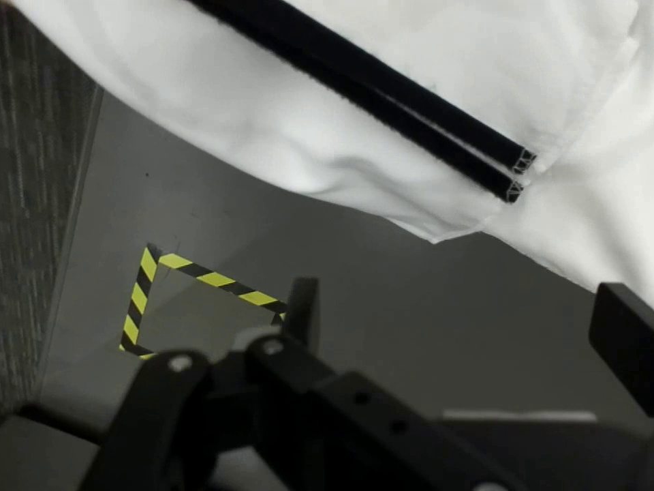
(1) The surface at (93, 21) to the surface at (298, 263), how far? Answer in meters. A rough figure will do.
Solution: 1.38 m
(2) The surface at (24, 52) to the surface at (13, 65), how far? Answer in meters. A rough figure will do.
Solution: 0.05 m
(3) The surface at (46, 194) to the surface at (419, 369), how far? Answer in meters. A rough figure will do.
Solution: 1.29 m
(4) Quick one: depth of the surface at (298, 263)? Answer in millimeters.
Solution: 1584 mm
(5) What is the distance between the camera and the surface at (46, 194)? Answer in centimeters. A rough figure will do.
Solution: 158 cm
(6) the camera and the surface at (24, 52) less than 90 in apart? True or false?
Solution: true
